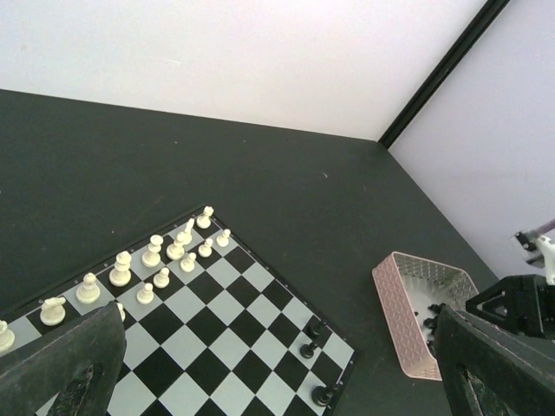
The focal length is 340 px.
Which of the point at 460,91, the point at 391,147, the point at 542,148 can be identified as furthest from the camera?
the point at 391,147

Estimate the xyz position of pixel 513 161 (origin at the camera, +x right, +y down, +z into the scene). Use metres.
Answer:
(0.510, -0.107, 0.730)

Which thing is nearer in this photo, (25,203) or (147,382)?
(147,382)

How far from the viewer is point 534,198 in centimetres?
70.2

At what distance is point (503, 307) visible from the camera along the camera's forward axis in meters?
0.428

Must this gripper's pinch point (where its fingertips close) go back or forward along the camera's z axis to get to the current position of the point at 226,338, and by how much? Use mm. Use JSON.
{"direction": "forward", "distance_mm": 250}

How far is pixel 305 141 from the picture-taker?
74.7cm

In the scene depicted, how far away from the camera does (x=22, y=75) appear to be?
0.480m

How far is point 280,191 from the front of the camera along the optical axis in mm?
579

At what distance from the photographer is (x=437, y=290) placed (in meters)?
0.583

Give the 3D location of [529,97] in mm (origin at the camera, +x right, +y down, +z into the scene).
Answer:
(525, -237, 704)

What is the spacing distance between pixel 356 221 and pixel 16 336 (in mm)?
506

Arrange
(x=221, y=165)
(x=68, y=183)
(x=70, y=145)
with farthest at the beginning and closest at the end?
(x=221, y=165) > (x=70, y=145) > (x=68, y=183)

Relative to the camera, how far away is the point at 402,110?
35.97 inches

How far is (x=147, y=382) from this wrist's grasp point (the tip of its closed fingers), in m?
0.250

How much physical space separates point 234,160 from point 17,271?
34.8 centimetres

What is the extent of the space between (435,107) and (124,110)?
735mm

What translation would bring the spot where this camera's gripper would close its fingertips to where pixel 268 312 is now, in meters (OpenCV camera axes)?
(-0.012, 0.083, 0.293)

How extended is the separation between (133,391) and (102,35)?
47.1cm

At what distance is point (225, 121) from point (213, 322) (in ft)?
1.386

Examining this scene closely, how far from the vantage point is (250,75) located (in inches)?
25.17

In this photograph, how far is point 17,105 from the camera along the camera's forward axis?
45.8 cm

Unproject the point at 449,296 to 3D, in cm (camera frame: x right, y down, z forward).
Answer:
(29.6, 14.9, 58.6)

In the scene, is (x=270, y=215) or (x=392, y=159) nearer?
(x=270, y=215)

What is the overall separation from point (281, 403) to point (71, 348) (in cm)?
30.0

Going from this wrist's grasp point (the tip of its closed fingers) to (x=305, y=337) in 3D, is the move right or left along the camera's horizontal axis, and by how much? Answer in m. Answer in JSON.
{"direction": "right", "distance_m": 0.030}
